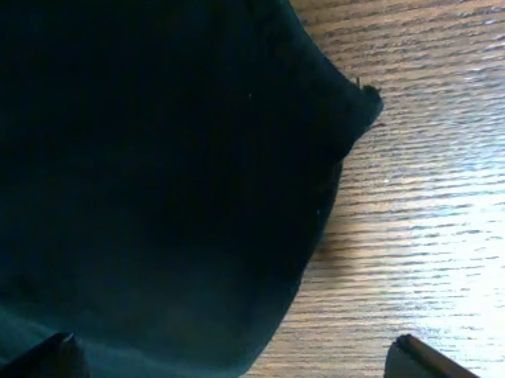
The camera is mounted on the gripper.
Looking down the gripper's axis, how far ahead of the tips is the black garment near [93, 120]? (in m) About 0.036m, forward only.
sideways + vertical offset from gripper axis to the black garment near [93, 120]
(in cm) Move the gripper 3.6cm to the left and 4.4cm up.
